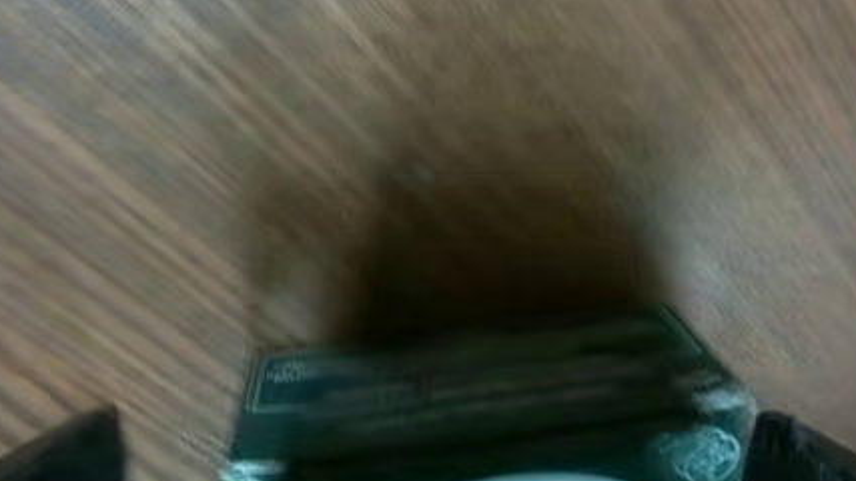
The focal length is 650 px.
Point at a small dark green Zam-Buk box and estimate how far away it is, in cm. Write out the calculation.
Pixel: (518, 453)
Edge pixels: (233, 441), (744, 441)
Apparent size = 744 - 233 = 511 px
True size ≈ 6.1 cm
Depth = focal length · true size / apparent size = 650 · 6.1 / 511 = 7.8 cm
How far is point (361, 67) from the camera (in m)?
0.085
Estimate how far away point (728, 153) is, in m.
0.095
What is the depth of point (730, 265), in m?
0.102
